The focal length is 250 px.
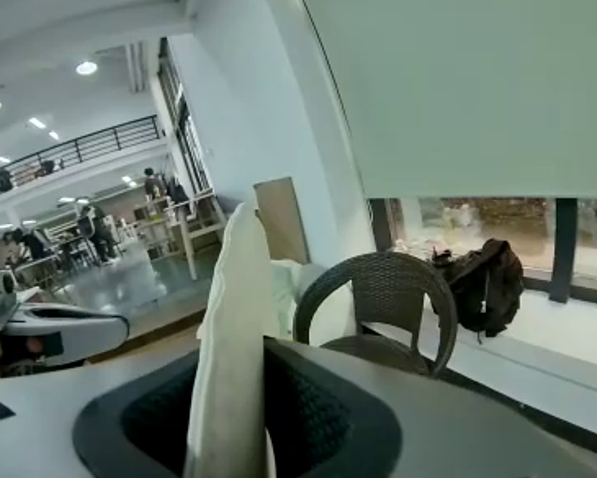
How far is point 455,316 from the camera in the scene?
2.128ft

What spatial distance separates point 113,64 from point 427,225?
686.2 cm

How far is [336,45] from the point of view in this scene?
1077 millimetres

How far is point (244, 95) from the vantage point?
1.595 metres

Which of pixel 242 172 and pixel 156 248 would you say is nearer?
pixel 242 172

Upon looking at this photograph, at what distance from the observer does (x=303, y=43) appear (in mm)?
1112

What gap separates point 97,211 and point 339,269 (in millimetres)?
4814

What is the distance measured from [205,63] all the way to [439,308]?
2.585 meters

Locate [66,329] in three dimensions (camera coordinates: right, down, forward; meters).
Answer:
(-0.168, 0.075, 0.130)

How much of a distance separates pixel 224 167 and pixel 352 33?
1.929 m

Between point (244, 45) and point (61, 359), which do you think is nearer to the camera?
point (61, 359)

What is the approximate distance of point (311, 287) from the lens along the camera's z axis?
1.002 meters

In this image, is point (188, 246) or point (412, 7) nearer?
point (412, 7)

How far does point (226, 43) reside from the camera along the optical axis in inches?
57.74

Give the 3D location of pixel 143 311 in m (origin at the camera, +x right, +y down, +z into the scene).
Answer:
(-1.379, 0.702, 1.929)

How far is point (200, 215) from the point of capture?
89.50 inches

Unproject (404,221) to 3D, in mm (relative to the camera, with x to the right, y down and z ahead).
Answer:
(697, -103, 1603)

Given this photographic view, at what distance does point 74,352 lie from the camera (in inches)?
5.34

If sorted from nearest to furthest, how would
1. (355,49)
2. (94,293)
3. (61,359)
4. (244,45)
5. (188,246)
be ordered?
(61,359), (355,49), (244,45), (188,246), (94,293)

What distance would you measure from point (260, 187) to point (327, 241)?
0.797 meters

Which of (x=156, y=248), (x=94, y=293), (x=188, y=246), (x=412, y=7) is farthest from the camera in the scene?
(x=156, y=248)

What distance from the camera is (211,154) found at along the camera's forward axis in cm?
280.3

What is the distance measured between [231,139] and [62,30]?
6.238 feet
